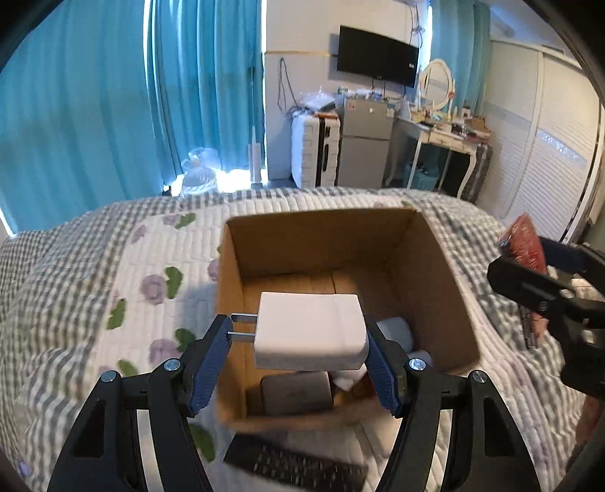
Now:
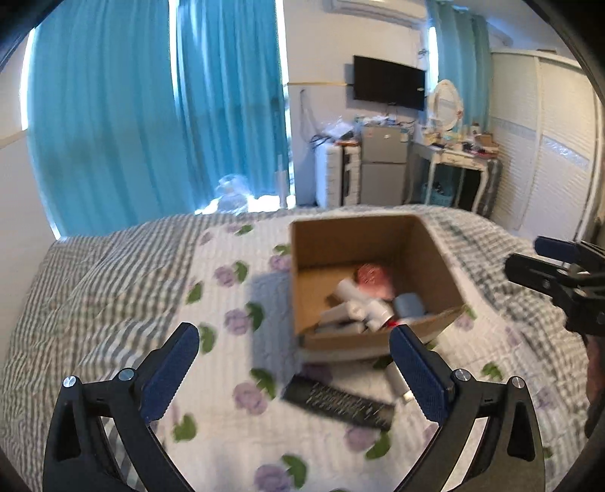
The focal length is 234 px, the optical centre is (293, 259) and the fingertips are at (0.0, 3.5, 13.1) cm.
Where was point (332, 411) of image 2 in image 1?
[287, 479]
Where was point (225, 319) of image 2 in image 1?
[150, 353]
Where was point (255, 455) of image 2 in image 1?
out of view
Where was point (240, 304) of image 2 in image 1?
[170, 331]
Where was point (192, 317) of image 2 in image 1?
[112, 350]
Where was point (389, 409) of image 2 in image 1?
[360, 472]
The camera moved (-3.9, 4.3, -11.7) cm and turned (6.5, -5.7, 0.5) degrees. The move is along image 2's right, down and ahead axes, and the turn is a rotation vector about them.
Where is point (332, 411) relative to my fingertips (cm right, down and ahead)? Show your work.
Match in image 1: (287, 479)
Lens distortion: too large to triangulate
Estimated depth ≈ 24.4 cm
Right of the camera ≈ 4.8 cm
Down from the camera ≈ 19.0 cm
From the fingertips = (right, down, depth) - fingertips = (4.8, 19.0, 24.4) - (0.0, 3.5, 13.1) = (4.8, 15.5, 11.3) cm
Between the fingers? no
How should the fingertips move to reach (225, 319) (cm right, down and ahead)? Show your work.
Match in image 1: (150, 353)
Lens distortion: too large to triangulate
Estimated depth ≈ 33.3 cm
Right of the camera ≈ -10.2 cm
Down from the camera ≈ 9.1 cm
From the fingertips = (right, down, depth) - fingertips = (-10.2, 9.1, 33.3) - (0.0, 3.5, 13.1) = (-10.2, 5.6, 20.2) cm
Between the fingers? no
